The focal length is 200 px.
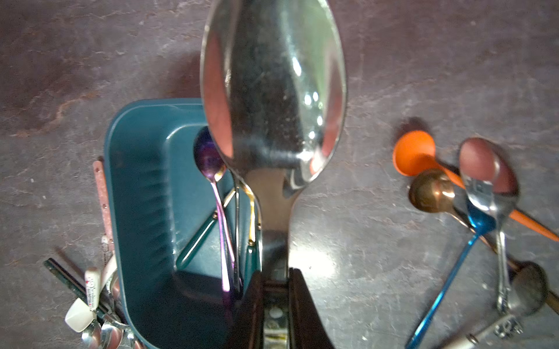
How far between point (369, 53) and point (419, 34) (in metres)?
0.045

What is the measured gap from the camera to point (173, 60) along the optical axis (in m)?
0.233

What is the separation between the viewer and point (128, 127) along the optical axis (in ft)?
0.643

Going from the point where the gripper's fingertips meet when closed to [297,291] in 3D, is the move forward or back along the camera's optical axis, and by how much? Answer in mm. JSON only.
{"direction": "back", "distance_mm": 18}

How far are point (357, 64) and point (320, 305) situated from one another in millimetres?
261

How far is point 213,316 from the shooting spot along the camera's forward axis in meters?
0.242

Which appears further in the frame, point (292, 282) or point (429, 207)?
point (429, 207)

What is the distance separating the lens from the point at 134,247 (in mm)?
224

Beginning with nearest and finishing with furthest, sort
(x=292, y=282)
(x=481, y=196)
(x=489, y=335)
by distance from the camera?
(x=292, y=282)
(x=481, y=196)
(x=489, y=335)

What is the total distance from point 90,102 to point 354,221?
1.206ft

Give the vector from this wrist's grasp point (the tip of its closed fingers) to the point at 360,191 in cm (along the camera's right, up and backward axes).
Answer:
(9.2, 3.0, -12.0)

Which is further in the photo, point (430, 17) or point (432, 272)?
point (432, 272)

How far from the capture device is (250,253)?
0.790 ft

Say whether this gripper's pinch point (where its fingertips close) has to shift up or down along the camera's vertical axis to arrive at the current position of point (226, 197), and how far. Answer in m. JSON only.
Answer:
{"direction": "up", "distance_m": 0.021}

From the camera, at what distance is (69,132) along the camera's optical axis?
0.276 meters

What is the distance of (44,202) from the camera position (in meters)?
0.303

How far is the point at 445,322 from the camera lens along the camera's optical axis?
21.9 cm

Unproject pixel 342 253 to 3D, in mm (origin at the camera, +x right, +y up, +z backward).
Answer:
(78, -90, -228)

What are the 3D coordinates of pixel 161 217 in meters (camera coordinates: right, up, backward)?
(-0.150, -0.056, -0.256)

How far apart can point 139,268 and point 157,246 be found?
2.9 centimetres

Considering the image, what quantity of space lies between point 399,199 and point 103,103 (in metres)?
0.381

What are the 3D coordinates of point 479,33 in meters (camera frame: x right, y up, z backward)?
(0.184, 0.116, -0.177)

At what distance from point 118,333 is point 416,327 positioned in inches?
16.58

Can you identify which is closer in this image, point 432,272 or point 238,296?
point 432,272

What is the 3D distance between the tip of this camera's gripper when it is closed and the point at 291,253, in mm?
151

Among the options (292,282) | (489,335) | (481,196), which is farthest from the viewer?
(489,335)

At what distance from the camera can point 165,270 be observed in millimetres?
266
